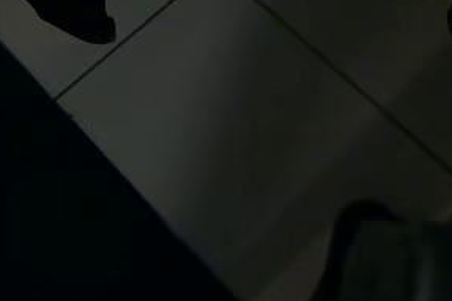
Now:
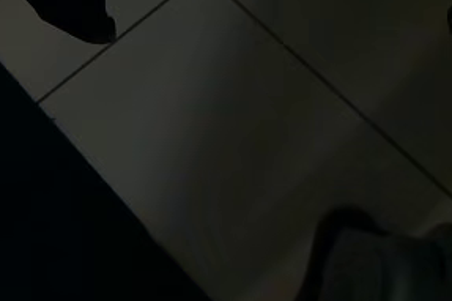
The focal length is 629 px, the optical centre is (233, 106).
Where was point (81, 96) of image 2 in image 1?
[97, 93]
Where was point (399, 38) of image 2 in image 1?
[414, 29]
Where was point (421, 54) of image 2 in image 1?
[436, 44]
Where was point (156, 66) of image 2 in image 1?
[171, 62]
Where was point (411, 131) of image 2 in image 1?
[428, 123]
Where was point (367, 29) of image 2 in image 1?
[382, 20]
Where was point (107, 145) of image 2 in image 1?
[125, 142]
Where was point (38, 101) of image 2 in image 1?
[55, 98]
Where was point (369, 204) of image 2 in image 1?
[386, 196]
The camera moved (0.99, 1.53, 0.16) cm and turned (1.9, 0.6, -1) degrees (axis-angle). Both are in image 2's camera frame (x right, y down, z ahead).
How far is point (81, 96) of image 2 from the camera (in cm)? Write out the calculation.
Same point in image 1: (97, 93)
Lens distortion: small
With the camera's turn undone = (97, 93) rotated by (-1.9, -0.6, 1) degrees = (90, 111)
Shift in y = 111 - 96 = 15 px
Pixels from centre = 111 - 106 = 5 px
Depth = (focal length * move down - pixels from centre * move ahead) / shift = (629 * 1.53 - 5 * 0.16) / 15 = (962.37 - 0.8) / 15 = 961.57 / 15 = 64.1 cm
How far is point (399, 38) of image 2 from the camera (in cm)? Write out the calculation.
Same point in image 1: (414, 29)
Lens distortion: small
With the camera's turn undone = (414, 29) rotated by (-1.9, -0.6, 1) degrees = (407, 53)
Shift in y = 53 - 38 = 15 px
Pixels from centre = 53 - 106 = -53 px
Depth = (focal length * move down - pixels from centre * move ahead) / shift = (629 * 1.53 - (-53) * 0.16) / 15 = (962.37 - (-8.48)) / 15 = 970.85 / 15 = 64.7 cm
